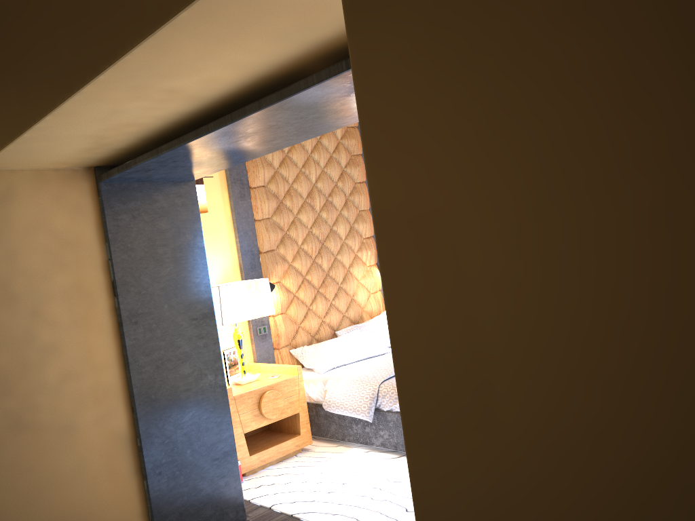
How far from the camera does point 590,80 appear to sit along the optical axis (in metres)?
0.80

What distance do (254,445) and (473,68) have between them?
13.8ft

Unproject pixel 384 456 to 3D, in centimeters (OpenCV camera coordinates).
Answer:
(27, 136, 446)

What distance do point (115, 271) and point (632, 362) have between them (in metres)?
2.95

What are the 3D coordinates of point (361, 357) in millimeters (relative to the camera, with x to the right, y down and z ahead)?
(126, 760, 5442)

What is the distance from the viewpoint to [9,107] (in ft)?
8.02

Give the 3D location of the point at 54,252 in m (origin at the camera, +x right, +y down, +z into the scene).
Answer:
(-1.50, -0.10, 3.09)

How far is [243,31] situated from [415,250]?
3.15 ft

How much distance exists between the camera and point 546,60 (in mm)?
845

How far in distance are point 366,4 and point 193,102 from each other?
4.52 ft

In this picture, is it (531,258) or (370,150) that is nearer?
(531,258)

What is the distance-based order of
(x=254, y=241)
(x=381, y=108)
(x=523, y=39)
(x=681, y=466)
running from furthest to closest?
1. (x=254, y=241)
2. (x=381, y=108)
3. (x=523, y=39)
4. (x=681, y=466)

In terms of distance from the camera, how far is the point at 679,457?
79cm

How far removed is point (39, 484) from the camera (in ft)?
9.71

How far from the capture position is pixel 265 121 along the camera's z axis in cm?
237

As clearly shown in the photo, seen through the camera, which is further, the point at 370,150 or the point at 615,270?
the point at 370,150

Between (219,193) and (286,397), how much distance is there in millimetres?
1853

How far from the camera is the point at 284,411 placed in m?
4.67

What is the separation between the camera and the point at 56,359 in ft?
10.0

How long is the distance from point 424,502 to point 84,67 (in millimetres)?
1651

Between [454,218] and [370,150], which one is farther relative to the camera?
[370,150]

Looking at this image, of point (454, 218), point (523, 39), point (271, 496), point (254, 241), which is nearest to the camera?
point (523, 39)

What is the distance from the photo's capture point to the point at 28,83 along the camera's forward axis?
2.26m
